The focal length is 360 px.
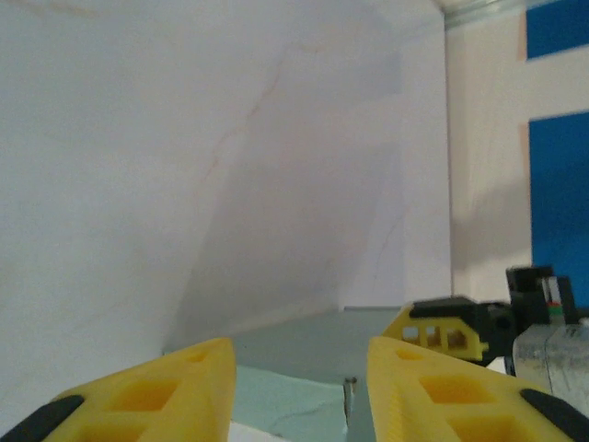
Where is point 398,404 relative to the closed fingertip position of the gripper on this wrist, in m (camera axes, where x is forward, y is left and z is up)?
(-0.026, -0.018, 0.000)

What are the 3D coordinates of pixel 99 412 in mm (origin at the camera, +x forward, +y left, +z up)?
(59, 32, -31)

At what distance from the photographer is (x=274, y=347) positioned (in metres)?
0.210

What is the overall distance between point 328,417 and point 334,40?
367 millimetres

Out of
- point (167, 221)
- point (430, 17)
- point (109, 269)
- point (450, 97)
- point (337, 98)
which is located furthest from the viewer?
point (450, 97)

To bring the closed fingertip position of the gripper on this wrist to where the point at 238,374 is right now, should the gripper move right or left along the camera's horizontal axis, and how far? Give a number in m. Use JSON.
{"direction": "left", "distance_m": 0.029}

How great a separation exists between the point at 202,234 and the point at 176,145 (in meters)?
0.062

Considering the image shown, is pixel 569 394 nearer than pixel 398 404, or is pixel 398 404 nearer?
pixel 398 404

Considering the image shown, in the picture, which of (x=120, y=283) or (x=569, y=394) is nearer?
(x=569, y=394)

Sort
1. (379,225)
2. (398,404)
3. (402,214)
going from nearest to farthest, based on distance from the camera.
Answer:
(398,404), (379,225), (402,214)

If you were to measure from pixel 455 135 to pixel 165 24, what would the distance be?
0.659 metres

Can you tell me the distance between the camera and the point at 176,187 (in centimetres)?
23.6

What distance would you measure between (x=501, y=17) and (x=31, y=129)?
818mm

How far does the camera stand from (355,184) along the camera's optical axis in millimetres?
414

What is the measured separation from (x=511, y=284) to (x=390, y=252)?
28.8 centimetres

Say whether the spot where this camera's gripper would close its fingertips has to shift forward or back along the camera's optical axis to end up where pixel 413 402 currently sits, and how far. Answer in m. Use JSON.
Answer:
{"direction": "back", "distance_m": 0.033}

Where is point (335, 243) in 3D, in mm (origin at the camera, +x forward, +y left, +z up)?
(378, -42, -24)

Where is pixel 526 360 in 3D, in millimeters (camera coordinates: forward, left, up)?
(115, -74, -45)

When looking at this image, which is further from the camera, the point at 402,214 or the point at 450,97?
the point at 450,97

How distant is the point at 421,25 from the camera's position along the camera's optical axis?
595 millimetres

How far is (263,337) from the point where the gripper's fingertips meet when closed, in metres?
0.159

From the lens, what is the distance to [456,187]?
74.3cm

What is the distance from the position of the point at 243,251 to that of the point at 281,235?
0.148 ft

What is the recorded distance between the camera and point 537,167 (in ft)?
2.154

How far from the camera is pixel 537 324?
0.162 meters

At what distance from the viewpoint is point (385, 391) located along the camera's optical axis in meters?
0.076

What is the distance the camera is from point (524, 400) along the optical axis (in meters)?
0.060
